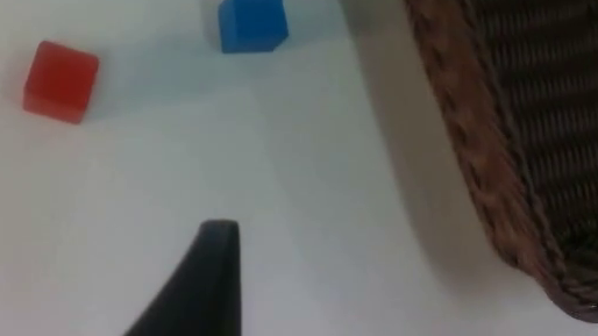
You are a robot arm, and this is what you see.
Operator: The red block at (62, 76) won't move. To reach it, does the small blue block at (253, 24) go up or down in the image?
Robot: down
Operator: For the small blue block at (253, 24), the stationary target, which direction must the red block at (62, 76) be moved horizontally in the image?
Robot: right
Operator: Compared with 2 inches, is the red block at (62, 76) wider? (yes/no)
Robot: no
